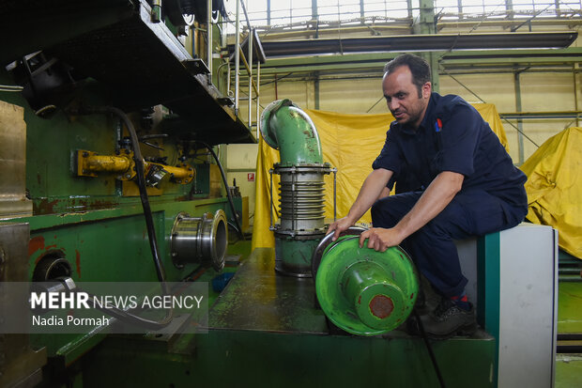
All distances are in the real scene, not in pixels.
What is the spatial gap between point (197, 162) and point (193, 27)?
4.00 feet

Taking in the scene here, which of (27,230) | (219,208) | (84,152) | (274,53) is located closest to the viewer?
(27,230)

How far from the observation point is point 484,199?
1.09 m

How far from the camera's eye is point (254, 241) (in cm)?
314

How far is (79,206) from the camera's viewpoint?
4.26ft

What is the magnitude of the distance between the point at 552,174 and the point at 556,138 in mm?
437

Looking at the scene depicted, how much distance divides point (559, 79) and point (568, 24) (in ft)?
3.11

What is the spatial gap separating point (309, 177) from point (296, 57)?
12.5ft

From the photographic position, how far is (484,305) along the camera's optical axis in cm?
106

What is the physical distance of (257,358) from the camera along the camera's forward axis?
3.37ft

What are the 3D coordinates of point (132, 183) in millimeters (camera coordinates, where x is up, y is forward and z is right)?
(62, 1686, -956)

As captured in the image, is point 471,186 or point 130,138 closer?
point 471,186

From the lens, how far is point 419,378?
99cm

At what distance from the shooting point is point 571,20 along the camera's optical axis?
4.84m

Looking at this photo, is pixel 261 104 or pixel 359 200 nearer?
pixel 359 200

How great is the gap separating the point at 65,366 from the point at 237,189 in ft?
11.5

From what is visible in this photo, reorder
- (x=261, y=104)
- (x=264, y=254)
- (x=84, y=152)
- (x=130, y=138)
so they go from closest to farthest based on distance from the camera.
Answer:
(x=84, y=152) → (x=130, y=138) → (x=264, y=254) → (x=261, y=104)

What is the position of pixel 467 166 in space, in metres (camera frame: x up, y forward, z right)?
(0.10, 1.00, 0.63)

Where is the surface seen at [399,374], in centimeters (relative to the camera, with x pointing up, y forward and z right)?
(-64, 100, 39)

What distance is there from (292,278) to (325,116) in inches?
101

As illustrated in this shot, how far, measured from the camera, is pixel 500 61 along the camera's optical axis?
15.0 feet

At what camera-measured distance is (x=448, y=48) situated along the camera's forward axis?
13.8 ft
